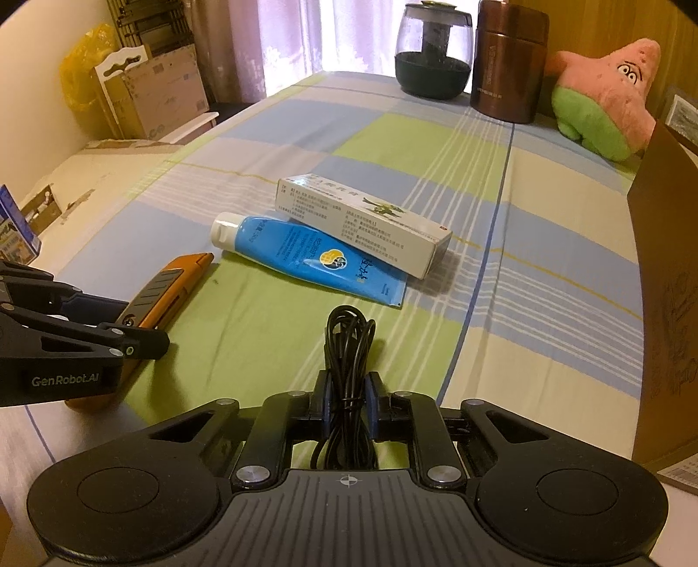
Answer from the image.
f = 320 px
pixel 592,95 camera distance (m): 0.28
camera range to pixel 161,152 (m): 1.00
Euclidean pixel 516,251–pixel 362,326 (m): 0.15
3D distance between pixel 161,152 and pixel 577,372 (m): 1.34
pixel 516,251 camera depth (m): 0.23
